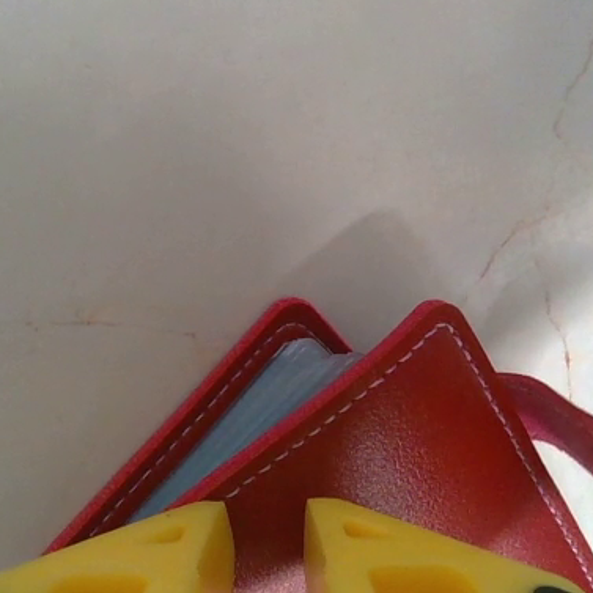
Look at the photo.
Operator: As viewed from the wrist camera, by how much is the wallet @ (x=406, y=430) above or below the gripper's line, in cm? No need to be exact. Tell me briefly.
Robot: Just 1 centimeter up.
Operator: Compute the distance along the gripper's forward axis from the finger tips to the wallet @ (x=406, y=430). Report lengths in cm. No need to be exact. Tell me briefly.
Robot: 1 centimeter along the approach axis.
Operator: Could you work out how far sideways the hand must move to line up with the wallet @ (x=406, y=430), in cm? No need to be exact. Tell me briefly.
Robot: Estimate: 2 centimeters to the right.
